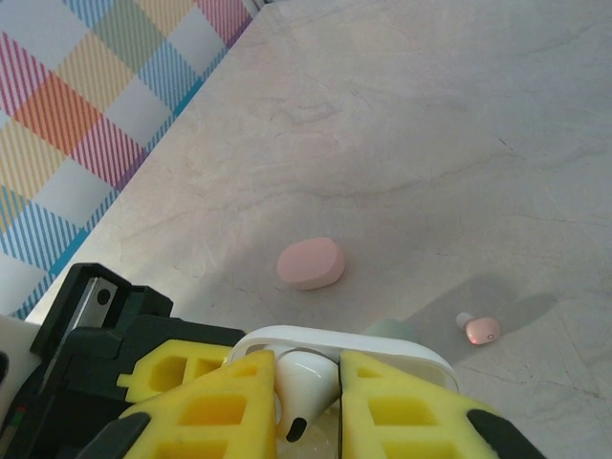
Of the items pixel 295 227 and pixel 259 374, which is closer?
pixel 259 374

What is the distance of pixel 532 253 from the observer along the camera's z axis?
0.265 metres

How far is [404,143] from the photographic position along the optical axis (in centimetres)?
37.1

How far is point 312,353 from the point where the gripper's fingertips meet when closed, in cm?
0.6

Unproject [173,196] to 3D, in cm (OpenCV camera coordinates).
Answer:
(-17.8, -4.8, 52.2)

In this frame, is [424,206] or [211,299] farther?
[211,299]

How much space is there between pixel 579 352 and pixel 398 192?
181 mm

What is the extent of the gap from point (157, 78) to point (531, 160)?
603mm

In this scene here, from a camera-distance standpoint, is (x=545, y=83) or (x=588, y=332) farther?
(x=545, y=83)

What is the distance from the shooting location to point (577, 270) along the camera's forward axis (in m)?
0.246

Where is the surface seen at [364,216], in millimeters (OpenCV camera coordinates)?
(59, -13, 350)

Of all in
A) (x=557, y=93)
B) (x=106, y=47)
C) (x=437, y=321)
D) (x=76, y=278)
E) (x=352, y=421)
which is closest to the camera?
(x=352, y=421)

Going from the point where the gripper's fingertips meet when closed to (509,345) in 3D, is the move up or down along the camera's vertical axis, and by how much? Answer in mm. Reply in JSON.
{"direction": "down", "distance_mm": 40}

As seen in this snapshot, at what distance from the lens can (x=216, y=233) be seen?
1.440 ft

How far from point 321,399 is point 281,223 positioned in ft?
1.041

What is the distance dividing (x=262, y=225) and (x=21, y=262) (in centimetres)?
43.6

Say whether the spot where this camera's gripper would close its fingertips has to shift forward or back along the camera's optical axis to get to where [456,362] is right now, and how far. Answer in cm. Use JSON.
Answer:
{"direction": "forward", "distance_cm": 16.1}

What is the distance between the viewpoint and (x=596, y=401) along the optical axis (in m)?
0.211

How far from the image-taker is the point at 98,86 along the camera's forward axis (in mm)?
592

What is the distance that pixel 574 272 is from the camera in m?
0.246

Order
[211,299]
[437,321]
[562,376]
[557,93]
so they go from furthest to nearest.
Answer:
[211,299], [557,93], [437,321], [562,376]

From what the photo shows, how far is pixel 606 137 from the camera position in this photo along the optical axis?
280mm

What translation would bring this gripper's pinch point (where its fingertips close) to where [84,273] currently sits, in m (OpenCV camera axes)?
(-0.085, -0.018, 0.051)

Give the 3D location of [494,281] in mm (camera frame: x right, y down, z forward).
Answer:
(138, 36, 268)

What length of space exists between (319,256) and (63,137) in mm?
491

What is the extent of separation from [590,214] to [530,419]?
0.145 metres

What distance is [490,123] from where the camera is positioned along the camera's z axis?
0.335 metres
